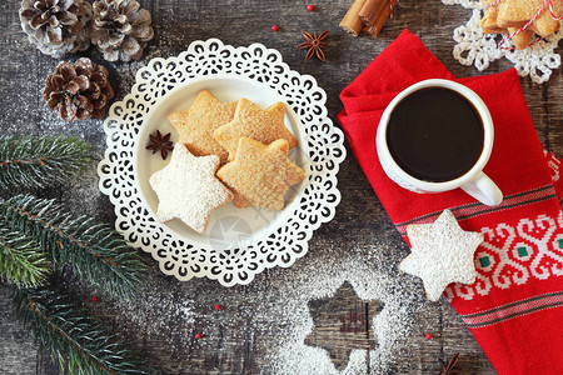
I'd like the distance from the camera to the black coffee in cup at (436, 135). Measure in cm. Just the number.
62.2
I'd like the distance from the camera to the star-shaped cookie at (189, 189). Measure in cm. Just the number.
65.6
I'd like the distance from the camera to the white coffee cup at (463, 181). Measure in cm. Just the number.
61.0
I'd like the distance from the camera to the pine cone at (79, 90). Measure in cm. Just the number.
67.0
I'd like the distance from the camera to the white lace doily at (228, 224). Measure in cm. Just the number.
68.9
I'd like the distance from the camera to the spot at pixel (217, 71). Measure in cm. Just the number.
68.6
